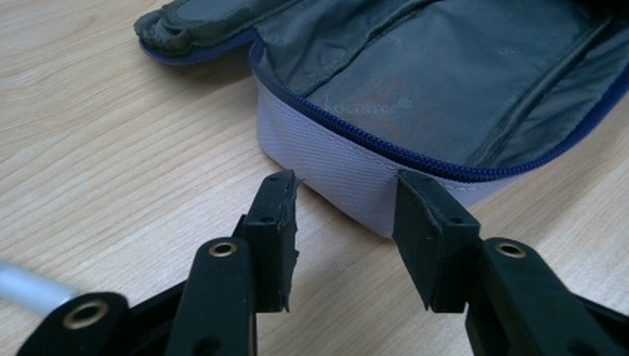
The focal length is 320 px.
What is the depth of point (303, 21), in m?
0.171
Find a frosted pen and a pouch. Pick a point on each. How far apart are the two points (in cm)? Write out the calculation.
Frosted pen: pixel (27, 289), depth ~ 11.6 cm
Pouch: pixel (453, 89), depth ~ 17.7 cm
Gap in the image plane ~ 20.2 cm
Depth gap = 17.7 - 11.6 = 6.1 cm
Total distance = sqrt(gap in the image plane**2 + depth gap**2) = sqrt(20.2**2 + 6.1**2) = 21.1 cm
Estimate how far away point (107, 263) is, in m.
0.130
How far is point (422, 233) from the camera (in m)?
0.078
